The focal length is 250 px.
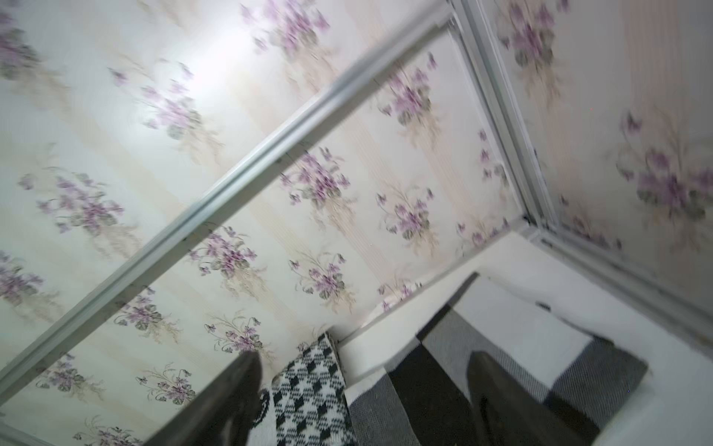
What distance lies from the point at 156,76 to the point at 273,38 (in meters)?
0.18

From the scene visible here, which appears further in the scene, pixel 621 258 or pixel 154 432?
pixel 154 432

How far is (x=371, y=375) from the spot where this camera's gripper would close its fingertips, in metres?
0.36

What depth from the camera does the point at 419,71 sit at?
413 millimetres

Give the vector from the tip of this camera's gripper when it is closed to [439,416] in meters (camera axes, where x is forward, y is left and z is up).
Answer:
(0.220, -0.103, -0.178)

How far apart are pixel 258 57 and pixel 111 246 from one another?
407 millimetres

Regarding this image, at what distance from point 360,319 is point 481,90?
1.585 ft

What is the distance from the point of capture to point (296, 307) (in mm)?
539

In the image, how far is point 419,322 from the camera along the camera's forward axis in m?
0.46

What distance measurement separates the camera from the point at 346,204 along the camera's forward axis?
1.555 feet

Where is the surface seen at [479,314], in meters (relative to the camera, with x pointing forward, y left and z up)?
(0.390, -0.191, -0.135)

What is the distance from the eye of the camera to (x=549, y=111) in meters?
0.36

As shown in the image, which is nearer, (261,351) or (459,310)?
(459,310)

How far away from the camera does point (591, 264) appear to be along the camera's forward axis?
386mm

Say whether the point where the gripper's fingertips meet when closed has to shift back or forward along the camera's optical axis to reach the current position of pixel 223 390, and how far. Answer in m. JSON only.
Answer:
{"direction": "back", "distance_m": 0.018}

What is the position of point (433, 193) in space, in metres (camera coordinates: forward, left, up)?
(0.488, -0.148, 0.052)

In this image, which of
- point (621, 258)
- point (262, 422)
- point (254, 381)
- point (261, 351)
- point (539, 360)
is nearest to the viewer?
point (254, 381)

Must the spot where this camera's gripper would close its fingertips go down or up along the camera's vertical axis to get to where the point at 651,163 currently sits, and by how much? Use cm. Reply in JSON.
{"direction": "up", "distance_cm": 11.1}

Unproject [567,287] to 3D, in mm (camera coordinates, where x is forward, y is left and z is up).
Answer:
(356, -300, -87)

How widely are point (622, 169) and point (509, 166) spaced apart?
177mm

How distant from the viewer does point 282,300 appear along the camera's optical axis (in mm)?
529

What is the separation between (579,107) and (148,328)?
817mm

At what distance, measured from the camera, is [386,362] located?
43.9 centimetres

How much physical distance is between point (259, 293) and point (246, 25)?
1.433ft

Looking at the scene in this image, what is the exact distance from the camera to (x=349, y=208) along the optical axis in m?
0.48

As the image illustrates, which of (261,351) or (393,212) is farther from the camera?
(261,351)

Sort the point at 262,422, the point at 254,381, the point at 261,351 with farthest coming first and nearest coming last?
1. the point at 261,351
2. the point at 262,422
3. the point at 254,381
